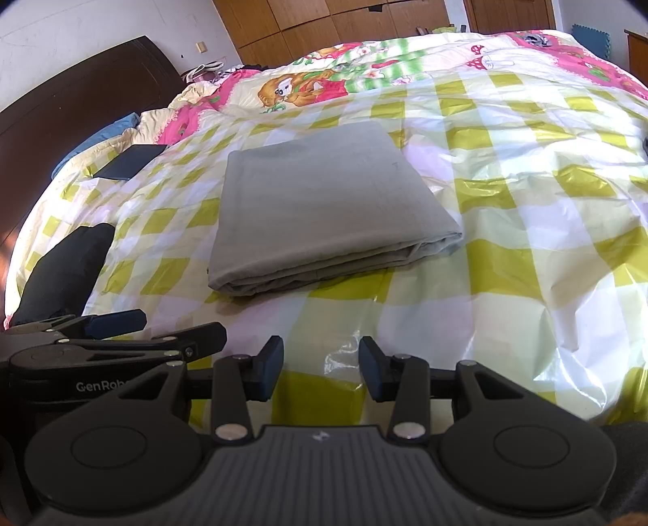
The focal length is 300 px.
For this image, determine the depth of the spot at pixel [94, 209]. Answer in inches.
23.1 in.
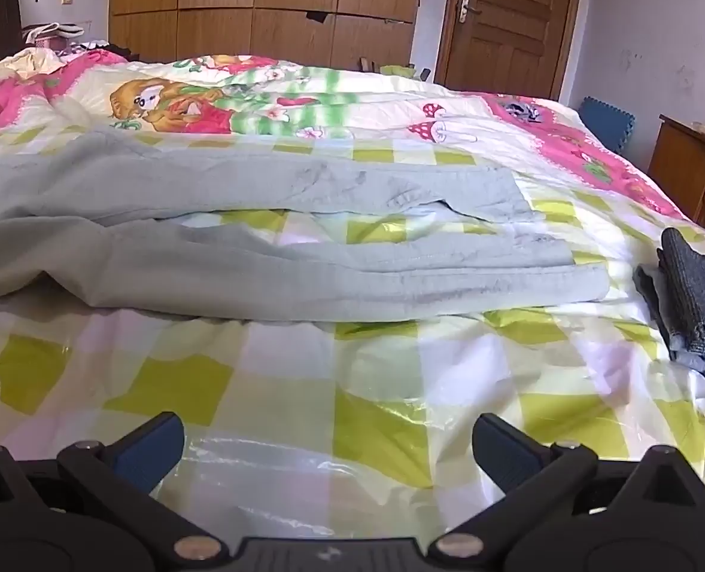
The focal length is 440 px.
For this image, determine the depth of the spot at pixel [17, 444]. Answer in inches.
6.1 in.
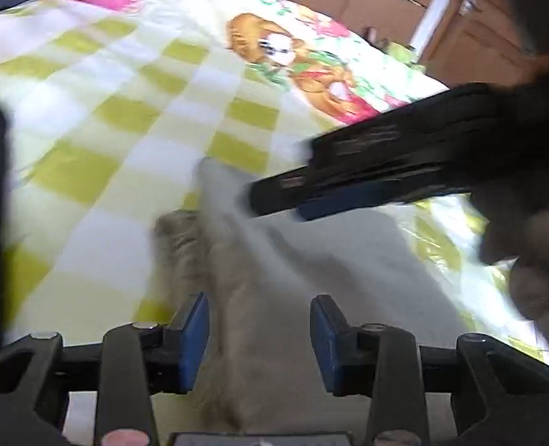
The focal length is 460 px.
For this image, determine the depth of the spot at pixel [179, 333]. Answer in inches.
4.1 in.
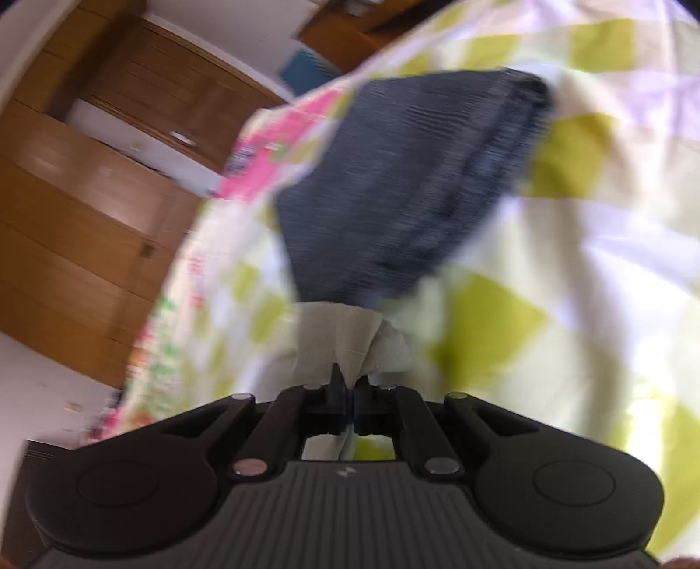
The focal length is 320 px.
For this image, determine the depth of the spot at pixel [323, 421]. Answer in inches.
3.5 in.
